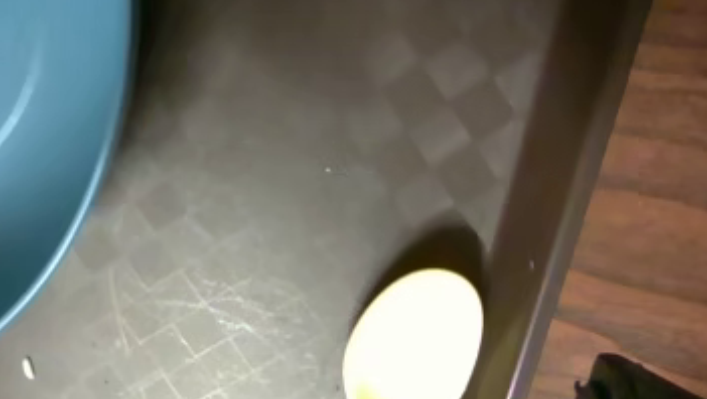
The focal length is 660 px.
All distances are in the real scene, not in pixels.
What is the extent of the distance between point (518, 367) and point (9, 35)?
0.549 feet

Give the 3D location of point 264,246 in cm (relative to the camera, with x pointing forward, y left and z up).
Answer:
(18.4, 2.5, -1.3)

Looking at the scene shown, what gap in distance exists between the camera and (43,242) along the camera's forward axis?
5.74 inches

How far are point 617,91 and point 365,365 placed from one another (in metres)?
0.095

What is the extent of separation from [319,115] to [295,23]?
0.082ft

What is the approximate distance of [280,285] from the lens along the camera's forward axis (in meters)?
0.187

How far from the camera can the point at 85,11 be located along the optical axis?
0.156 m

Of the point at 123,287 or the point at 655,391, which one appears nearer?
the point at 655,391

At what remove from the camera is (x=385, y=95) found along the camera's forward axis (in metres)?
0.174

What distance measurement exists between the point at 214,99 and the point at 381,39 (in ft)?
0.155

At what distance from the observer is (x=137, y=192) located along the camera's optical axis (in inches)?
7.13

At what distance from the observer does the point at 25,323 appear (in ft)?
0.631

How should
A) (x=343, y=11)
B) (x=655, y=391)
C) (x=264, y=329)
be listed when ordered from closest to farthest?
(x=655, y=391)
(x=343, y=11)
(x=264, y=329)

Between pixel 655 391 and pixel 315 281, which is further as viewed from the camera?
pixel 315 281

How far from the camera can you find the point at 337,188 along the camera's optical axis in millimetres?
180

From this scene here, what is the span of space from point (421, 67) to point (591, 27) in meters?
0.041

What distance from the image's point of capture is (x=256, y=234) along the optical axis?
0.184m

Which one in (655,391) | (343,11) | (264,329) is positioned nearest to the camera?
(655,391)

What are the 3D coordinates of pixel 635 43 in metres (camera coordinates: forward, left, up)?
(0.169, -0.067, 0.038)

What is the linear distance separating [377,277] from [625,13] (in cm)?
9.0

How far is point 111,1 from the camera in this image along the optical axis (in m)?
0.120

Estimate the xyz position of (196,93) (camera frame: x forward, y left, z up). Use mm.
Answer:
(174, 43, 29)
